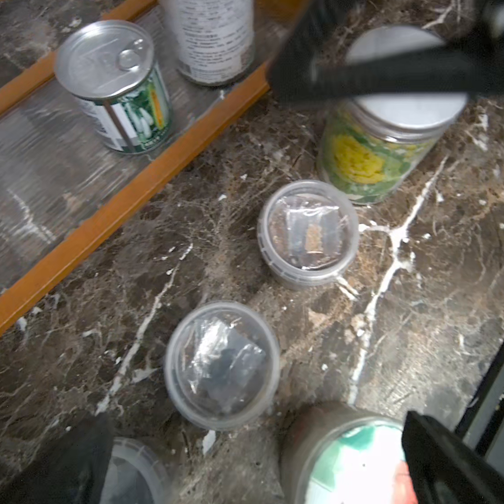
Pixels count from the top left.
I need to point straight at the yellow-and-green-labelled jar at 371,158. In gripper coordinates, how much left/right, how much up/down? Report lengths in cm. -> right 8.3; up 4.8
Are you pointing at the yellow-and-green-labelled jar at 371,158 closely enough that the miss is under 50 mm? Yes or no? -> No
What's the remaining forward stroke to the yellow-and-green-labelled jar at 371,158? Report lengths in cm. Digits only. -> 16.7
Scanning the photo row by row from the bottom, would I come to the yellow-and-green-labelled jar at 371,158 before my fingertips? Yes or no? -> No
